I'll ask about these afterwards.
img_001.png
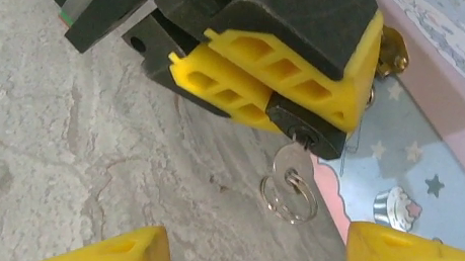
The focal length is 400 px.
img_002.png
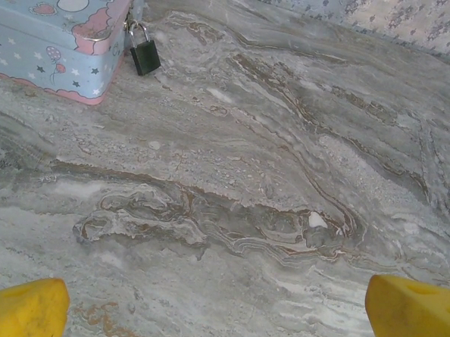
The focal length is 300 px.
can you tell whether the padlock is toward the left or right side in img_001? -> right
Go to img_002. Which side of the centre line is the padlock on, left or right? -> left
